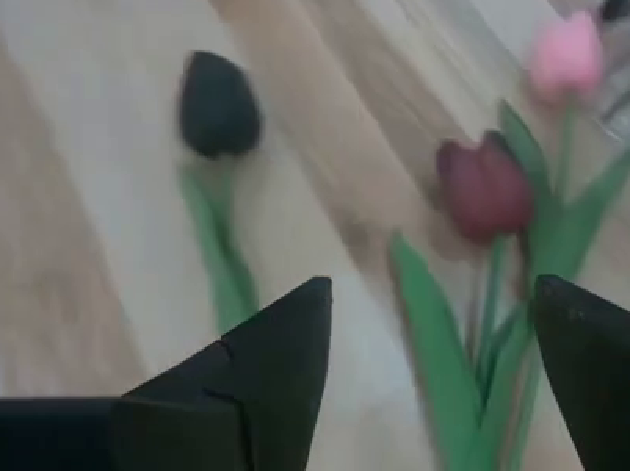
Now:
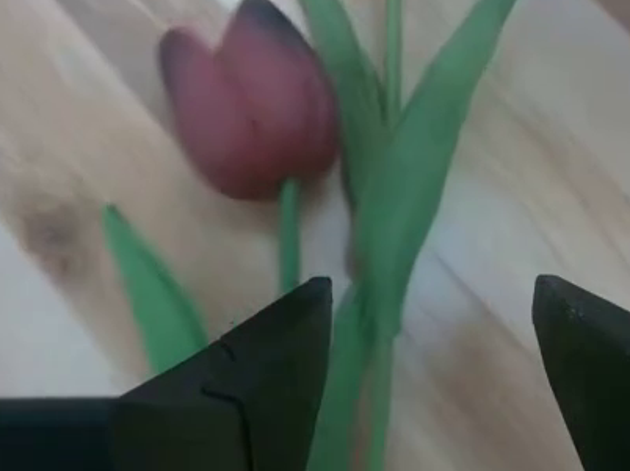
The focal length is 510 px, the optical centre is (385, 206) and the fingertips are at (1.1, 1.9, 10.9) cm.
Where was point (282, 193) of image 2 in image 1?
[493, 242]
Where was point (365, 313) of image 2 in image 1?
[526, 320]
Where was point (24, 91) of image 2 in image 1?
[348, 156]
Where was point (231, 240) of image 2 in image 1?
[452, 261]
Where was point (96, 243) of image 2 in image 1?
[379, 247]
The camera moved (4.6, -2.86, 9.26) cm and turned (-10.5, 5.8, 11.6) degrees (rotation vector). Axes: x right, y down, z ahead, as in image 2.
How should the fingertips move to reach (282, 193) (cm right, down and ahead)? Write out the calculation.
Same point in image 1: (493, 242)
Lens distortion: small
Corrected for the turn = (493, 242) rotated by (10.5, -5.8, -11.6) degrees = (436, 132)
Shift in x = 436 - 282 = 154 px
Pixels from centre = 436 - 385 = 51 px
Depth = (focal length * move right - pixels from centre * move ahead) / shift = (510 * 4.6 - 51 * 9.26) / 154 = (2346 - 472.26) / 154 = 1873.74 / 154 = 12.2 cm
Right of the camera = (x - centre x) * depth / focal length = (282 - 385) * 12.2 / 510 = -2.5 cm
Down from the camera = (y - centre y) * depth / focal length = (193 - 206) * 12.2 / 510 = -0.3 cm
Offset = (right, down, depth) - fingertips = (-2.5, -0.3, 12.2) - (1.1, 1.9, 10.9) = (-3.6, -2.2, 1.3) cm
Between the fingers? no
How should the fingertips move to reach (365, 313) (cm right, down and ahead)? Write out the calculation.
Same point in image 1: (526, 320)
Lens distortion: small
Corrected for the turn = (526, 320) rotated by (10.5, -5.8, -11.6) degrees = (480, 200)
Shift in x = 480 - 365 = 115 px
Pixels from centre = 480 - 385 = 95 px
Depth = (focal length * move right - pixels from centre * move ahead) / shift = (510 * 4.6 - 95 * 9.26) / 115 = (2346 - 879.7) / 115 = 1466.3 / 115 = 12.8 cm
Right of the camera = (x - centre x) * depth / focal length = (365 - 385) * 12.8 / 510 = -0.5 cm
Down from the camera = (y - centre y) * depth / focal length = (313 - 206) * 12.8 / 510 = 2.7 cm
Offset = (right, down, depth) - fingertips = (-0.5, 2.7, 12.8) - (1.1, 1.9, 10.9) = (-1.6, 0.8, 1.9) cm
Between the fingers? maybe
